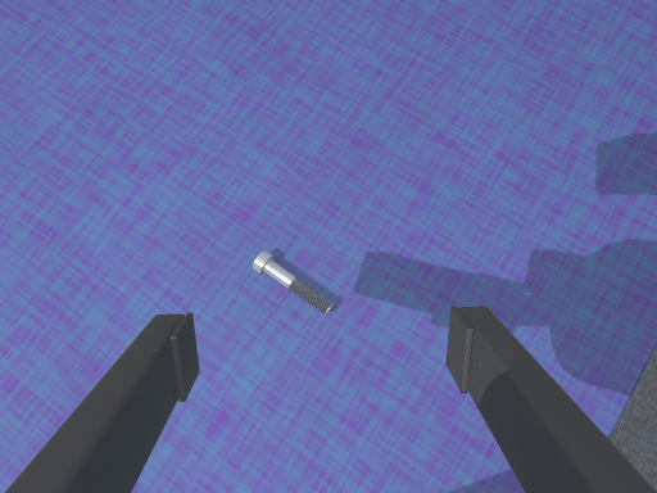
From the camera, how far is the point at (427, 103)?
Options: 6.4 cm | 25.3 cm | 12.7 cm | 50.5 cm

25.3 cm

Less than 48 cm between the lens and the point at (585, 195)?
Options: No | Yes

Yes

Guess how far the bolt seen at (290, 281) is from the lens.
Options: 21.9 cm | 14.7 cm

21.9 cm

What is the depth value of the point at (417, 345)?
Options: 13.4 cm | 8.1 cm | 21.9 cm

21.9 cm

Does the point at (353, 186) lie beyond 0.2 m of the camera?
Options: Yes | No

Yes

